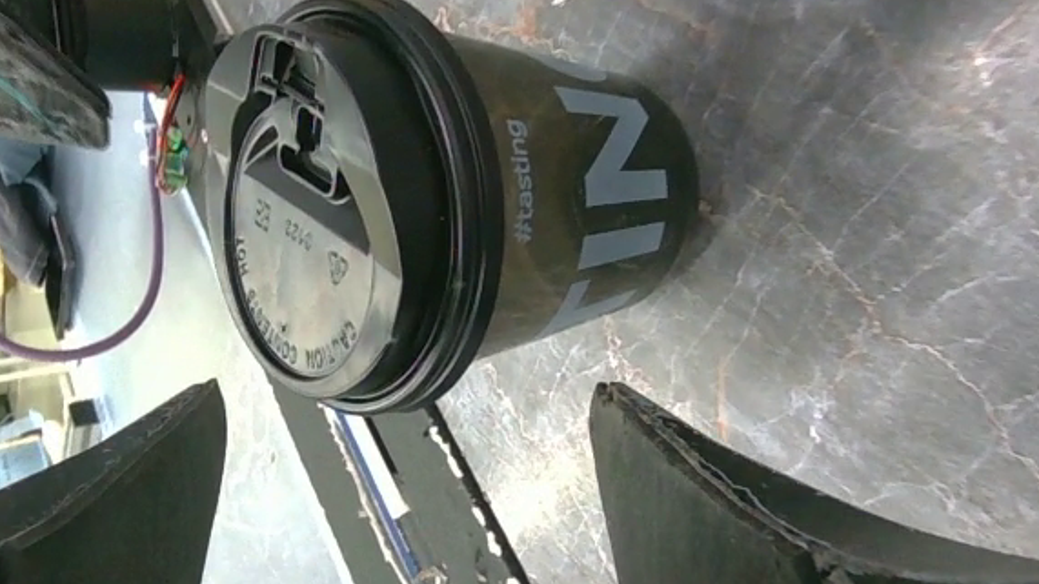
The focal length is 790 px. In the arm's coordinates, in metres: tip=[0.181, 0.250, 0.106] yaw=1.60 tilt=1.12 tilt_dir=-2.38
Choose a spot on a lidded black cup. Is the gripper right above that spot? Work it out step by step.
Lidded black cup: pixel (557, 217)
Spot straight below the gripper: (447, 390)
Gap right in the picture ~ 0.007 m
Gap up in the picture ~ 0.034 m
Picture right, in the arm's axes = (cos(yaw), sin(yaw)) = (cos(1.60), sin(1.60)) = (-0.029, 1.000)
Picture up, in the arm's axes = (-sin(yaw), cos(yaw)) = (-1.000, -0.029)
Move = gap right * picture right + gap up * picture up = 0.007 * (-0.029, 1.000) + 0.034 * (-1.000, -0.029) = (-0.034, 0.006) m
New position = tip + move = (0.181, 0.250) + (-0.034, 0.006) = (0.147, 0.256) m
Distance to move = sqrt((-0.034)**2 + 0.006**2) = 0.035 m
Lined up (within 0.02 m)? 0.035 >= 0.02, so no
